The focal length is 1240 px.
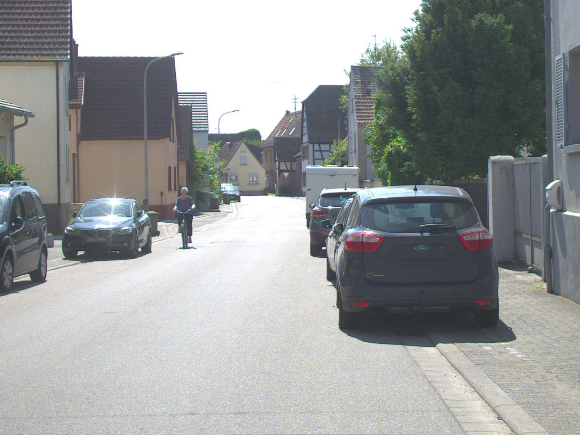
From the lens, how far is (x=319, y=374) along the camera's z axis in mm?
10464

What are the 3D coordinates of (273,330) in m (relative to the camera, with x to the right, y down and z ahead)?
(-0.18, 1.25, 13.81)

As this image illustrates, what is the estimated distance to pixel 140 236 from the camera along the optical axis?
31.3m

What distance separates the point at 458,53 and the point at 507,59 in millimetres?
1435

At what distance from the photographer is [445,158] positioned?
2721 centimetres

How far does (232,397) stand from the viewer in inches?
363

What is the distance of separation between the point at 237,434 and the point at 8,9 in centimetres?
4316

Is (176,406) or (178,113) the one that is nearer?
(176,406)

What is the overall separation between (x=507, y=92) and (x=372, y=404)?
1733 cm

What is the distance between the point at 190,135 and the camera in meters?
73.5

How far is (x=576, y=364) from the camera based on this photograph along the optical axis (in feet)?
35.4

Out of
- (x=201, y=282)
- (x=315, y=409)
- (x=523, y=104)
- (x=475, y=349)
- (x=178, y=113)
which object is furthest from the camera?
(x=178, y=113)

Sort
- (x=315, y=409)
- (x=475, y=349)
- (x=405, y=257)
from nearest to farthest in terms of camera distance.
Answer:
(x=315, y=409), (x=475, y=349), (x=405, y=257)

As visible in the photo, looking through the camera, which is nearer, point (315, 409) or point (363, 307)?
point (315, 409)

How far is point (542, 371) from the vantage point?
10548 mm

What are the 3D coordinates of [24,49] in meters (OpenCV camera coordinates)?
(-10.03, -6.31, 47.08)

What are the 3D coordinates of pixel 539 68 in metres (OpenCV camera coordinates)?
(5.30, -3.14, 26.23)

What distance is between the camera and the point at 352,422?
8.35 m

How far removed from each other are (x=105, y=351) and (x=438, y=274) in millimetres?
3679

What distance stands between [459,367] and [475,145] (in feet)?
50.5

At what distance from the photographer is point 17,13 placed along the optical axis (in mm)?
48481

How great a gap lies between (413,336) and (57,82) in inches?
1412

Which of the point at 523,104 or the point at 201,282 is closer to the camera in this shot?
the point at 201,282
